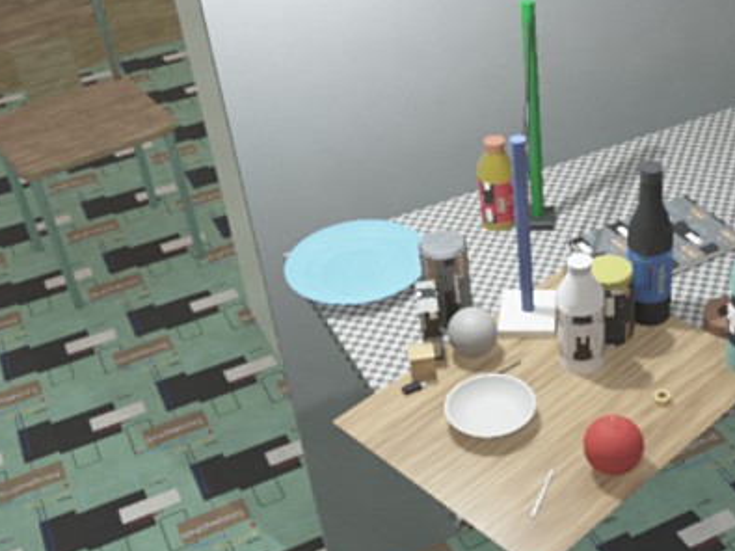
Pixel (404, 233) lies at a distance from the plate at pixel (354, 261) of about 0.09 m.
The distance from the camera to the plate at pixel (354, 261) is 1.69 m.
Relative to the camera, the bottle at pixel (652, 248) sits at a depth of 1.40 m.
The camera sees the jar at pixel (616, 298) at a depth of 1.40 m.
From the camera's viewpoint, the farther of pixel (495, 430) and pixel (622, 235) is pixel (622, 235).
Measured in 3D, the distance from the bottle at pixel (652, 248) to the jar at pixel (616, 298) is 0.08 m.
